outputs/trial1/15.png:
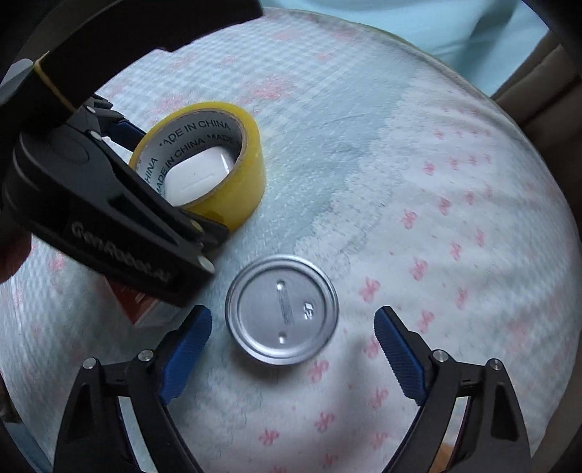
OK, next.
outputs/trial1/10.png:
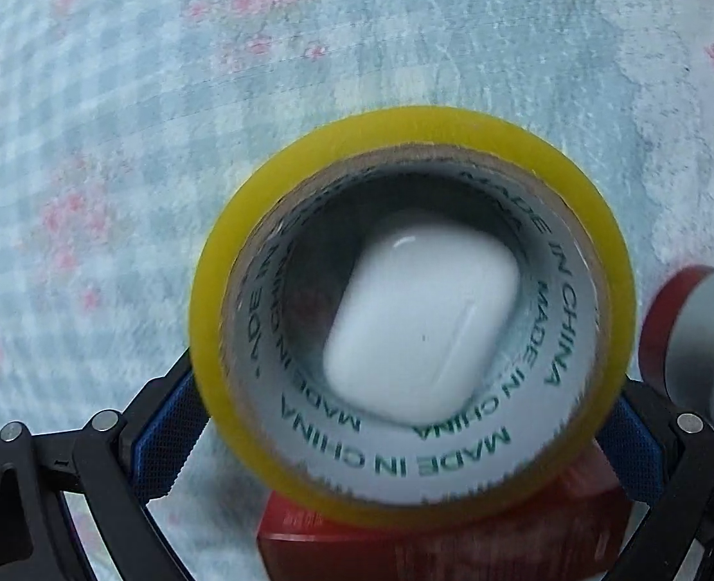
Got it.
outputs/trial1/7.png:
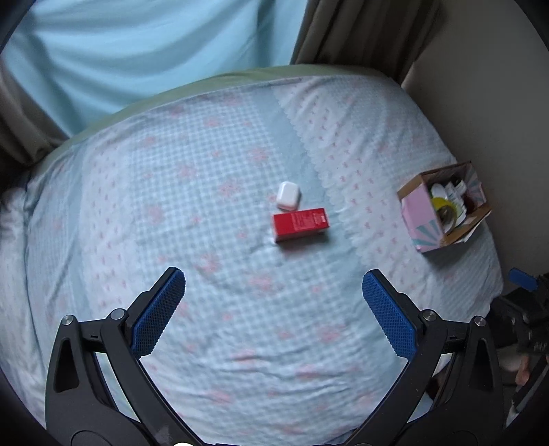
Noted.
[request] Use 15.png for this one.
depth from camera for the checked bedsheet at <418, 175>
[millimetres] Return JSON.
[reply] {"answer_mm": 155}
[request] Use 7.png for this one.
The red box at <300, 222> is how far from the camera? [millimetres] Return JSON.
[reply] {"answer_mm": 379}
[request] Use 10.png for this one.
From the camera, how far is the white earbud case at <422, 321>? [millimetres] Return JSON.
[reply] {"answer_mm": 89}
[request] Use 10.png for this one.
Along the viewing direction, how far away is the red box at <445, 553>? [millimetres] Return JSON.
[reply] {"answer_mm": 77}
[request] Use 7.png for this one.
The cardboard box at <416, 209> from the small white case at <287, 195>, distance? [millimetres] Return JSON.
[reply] {"answer_mm": 299}
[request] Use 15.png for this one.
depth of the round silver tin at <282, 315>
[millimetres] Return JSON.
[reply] {"answer_mm": 97}
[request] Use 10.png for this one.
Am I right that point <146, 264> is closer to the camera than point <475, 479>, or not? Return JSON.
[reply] {"answer": false}
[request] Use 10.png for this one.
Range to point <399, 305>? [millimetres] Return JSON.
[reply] {"answer_mm": 88}
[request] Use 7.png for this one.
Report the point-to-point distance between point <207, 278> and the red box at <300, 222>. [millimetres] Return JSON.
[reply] {"answer_mm": 200}
